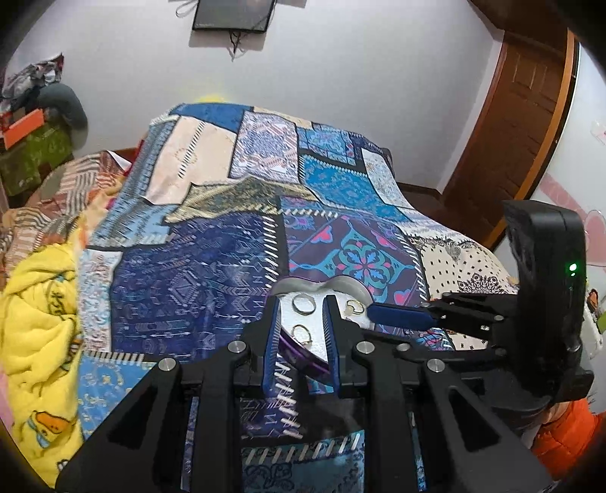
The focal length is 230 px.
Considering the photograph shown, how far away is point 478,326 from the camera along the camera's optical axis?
12.3cm

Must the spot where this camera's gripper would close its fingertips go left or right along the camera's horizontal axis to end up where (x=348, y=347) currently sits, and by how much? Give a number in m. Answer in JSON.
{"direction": "right", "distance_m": 0.017}

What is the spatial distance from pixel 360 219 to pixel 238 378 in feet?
1.016

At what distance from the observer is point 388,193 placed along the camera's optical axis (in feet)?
2.137

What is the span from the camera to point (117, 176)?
23.25 inches

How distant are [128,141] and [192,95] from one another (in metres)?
0.504

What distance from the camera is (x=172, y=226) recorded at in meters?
0.269

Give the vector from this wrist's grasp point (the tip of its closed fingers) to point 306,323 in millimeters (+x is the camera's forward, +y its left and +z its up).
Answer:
(58, -2, -31)

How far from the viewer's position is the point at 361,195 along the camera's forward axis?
0.580m

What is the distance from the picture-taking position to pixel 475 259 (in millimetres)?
342

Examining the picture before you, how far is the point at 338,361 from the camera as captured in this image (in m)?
0.075

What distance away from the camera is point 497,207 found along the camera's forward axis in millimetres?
1384

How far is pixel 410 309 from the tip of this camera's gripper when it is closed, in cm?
8.4

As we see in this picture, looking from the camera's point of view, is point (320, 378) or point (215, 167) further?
point (215, 167)

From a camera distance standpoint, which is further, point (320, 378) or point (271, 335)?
point (320, 378)

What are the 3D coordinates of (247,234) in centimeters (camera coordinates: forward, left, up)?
(26.2, 6.5, 1.1)

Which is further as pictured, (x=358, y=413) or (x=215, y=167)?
(x=215, y=167)

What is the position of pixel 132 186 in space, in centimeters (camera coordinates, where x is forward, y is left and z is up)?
(35.7, 33.9, 11.4)

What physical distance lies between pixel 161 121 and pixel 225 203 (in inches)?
14.28

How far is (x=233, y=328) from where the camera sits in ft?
0.611

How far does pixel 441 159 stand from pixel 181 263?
229.2 centimetres

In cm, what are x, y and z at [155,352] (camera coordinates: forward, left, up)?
(17.2, 14.2, -10.4)

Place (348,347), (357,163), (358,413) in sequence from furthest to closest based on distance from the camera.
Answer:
1. (357,163)
2. (358,413)
3. (348,347)

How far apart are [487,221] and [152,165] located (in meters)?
2.133

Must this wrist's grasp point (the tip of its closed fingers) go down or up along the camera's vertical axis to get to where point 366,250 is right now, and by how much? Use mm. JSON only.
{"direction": "up", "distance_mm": 27}

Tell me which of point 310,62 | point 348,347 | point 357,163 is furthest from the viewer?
point 310,62

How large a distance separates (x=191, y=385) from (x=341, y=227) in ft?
0.899
